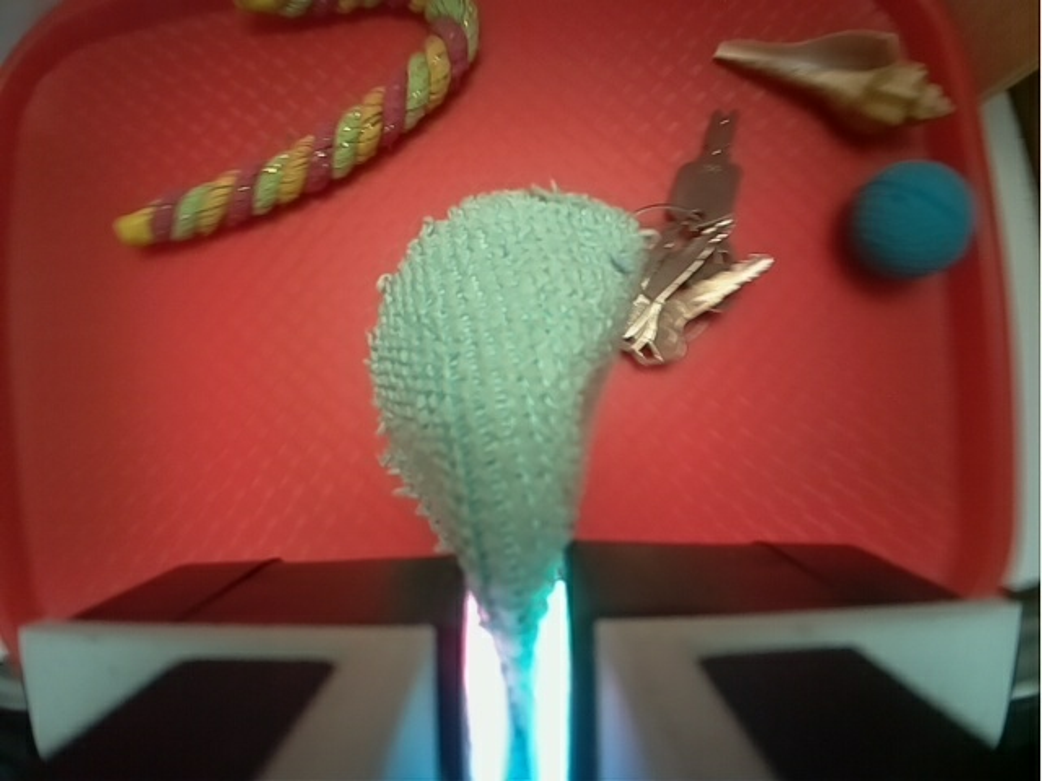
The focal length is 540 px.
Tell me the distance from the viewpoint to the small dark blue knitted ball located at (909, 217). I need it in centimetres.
Somewhere near 17.4 cm.
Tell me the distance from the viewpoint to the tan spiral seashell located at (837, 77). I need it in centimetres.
Somewhere near 19.0 cm.
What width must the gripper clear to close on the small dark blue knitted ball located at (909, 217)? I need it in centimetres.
4.3 cm or so.
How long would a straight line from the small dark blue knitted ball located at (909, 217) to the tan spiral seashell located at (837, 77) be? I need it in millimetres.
It comes to 63 mm.
